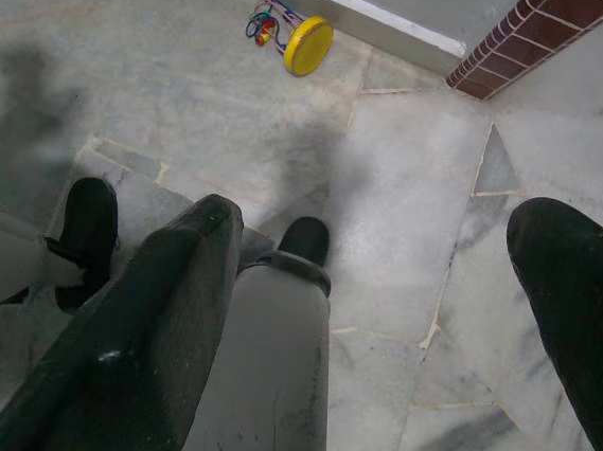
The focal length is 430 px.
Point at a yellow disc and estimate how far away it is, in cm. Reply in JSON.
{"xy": [309, 42], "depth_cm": 58.0}
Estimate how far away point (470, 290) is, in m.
0.633
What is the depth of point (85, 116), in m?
0.633
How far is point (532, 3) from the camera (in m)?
0.390
